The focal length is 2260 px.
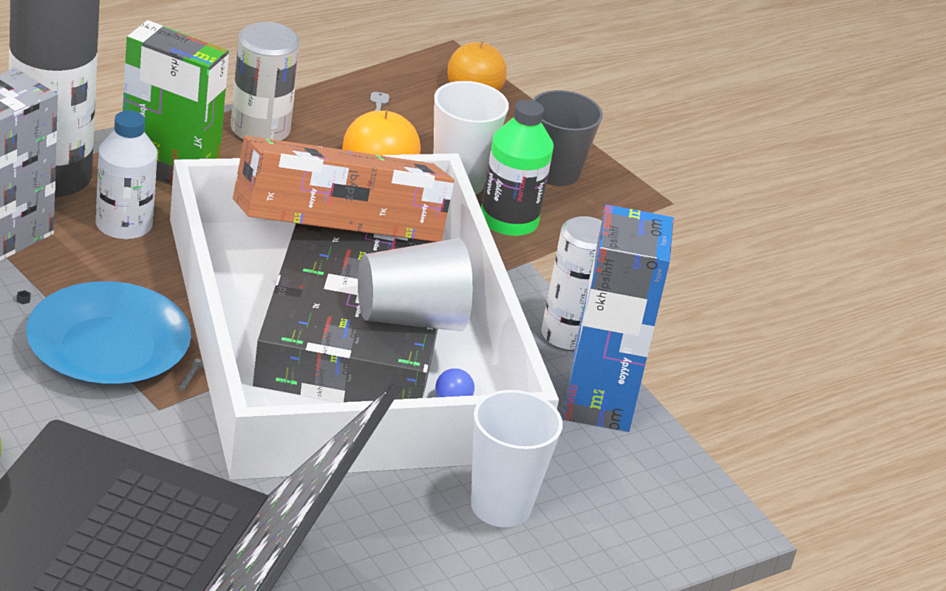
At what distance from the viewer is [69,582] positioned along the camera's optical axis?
1899 millimetres

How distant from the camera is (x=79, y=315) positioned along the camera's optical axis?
86.12 inches

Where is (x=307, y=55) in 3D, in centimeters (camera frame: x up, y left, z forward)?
(46.6, 32.3, 439.2)

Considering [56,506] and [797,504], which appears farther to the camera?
[797,504]

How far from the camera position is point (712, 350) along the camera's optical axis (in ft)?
12.542

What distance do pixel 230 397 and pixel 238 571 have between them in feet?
0.786

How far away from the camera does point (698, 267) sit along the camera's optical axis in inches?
157.90

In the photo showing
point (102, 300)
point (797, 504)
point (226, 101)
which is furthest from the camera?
point (226, 101)

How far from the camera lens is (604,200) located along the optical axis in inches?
97.74

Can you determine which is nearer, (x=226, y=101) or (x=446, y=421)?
(x=446, y=421)

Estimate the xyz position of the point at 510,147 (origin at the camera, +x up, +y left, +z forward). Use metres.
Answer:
(0.154, -0.039, 2.349)

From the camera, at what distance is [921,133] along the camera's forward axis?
176.35 inches

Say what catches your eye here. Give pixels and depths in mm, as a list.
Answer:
- plate (108, 332): 2178 mm
- cup (417, 286): 2122 mm

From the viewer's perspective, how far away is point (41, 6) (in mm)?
2208

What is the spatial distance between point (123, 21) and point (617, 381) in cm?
247.9

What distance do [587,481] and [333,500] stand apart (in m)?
0.244

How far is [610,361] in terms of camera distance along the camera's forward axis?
6.976 feet

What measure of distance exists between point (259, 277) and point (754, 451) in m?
1.526
